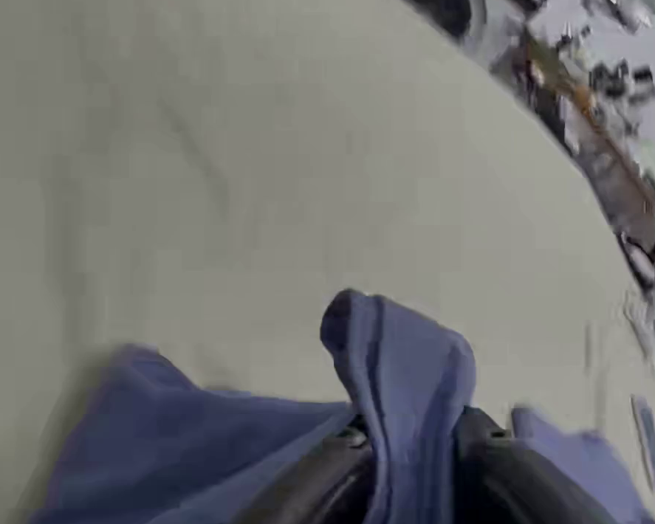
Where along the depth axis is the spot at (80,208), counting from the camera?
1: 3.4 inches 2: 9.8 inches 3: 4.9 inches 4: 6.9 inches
4: 6.9 inches
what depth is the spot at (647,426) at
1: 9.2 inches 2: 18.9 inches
2: 18.9 inches
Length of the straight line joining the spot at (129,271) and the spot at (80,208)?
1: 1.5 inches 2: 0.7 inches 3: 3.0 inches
1: 1.5 inches
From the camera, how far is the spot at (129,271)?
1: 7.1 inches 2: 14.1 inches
1: 7.1 inches
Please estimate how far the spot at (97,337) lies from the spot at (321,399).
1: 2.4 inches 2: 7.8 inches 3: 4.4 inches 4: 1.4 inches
3: 4.4 inches
